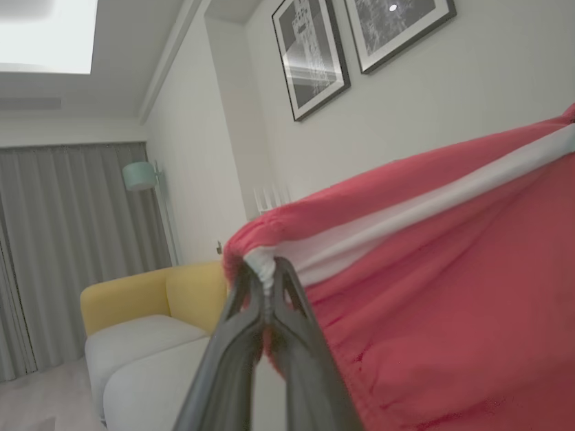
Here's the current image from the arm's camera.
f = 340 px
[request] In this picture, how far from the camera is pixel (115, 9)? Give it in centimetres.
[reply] 220.4
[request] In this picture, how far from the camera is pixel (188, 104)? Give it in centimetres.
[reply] 252.5
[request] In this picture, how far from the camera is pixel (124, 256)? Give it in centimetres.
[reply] 337.8
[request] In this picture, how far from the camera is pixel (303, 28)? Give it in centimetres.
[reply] 181.0
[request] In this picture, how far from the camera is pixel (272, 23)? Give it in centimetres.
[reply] 202.8
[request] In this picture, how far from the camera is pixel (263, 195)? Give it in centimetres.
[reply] 206.2
